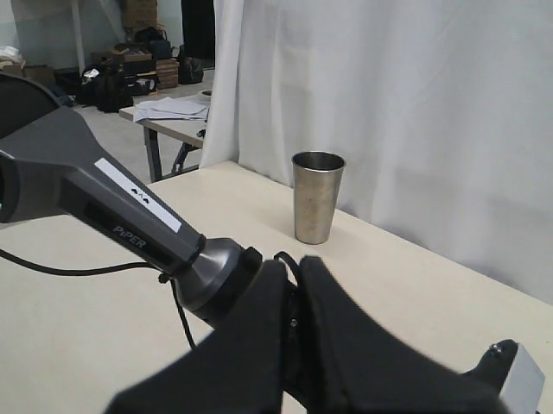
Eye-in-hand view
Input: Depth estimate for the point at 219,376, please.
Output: Its depth is about 6.0 cm.
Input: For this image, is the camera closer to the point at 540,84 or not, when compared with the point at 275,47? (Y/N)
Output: Y.
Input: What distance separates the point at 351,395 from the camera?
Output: Around 5.3 cm.
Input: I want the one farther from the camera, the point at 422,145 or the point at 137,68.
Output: That's the point at 137,68.
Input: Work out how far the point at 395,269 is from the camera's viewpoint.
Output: The camera is 70.2 cm from the point at 395,269.
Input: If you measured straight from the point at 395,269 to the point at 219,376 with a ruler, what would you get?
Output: Looks like 68.2 cm.
